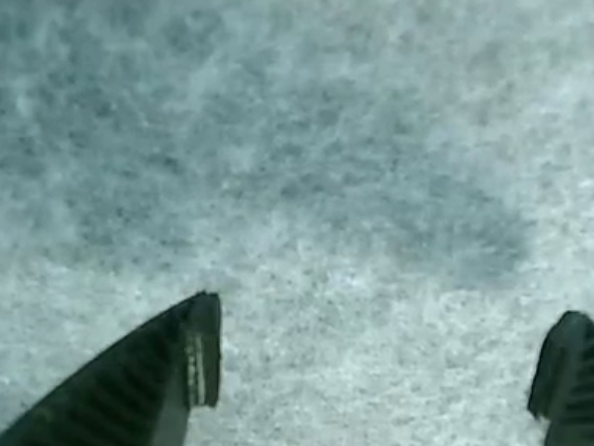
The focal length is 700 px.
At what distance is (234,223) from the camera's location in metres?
0.121

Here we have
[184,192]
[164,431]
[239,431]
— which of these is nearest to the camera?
[164,431]

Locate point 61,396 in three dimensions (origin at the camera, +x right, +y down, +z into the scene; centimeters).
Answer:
(-3.1, 2.3, 9.5)

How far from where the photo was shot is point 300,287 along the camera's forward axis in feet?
0.420

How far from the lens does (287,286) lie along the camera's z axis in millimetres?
128

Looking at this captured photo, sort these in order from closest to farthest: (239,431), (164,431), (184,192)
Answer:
(164,431)
(184,192)
(239,431)

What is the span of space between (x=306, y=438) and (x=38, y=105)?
85 mm

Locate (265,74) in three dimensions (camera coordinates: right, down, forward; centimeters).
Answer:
(-0.5, -2.3, 10.8)

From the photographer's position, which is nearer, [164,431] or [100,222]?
[164,431]

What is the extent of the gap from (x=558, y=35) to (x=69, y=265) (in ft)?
0.295

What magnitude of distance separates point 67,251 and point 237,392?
0.144ft

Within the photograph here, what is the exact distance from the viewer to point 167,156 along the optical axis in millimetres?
115

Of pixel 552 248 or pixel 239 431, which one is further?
pixel 239 431

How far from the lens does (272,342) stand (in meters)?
0.134

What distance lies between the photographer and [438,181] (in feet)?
0.384

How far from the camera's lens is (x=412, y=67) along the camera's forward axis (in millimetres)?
107

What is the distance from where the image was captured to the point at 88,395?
0.314ft

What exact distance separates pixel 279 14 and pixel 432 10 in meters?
0.023

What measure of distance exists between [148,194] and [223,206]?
0.013 m

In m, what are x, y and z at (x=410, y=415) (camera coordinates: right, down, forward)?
(0.023, 0.038, 0.144)

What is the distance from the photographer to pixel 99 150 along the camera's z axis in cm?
11.4
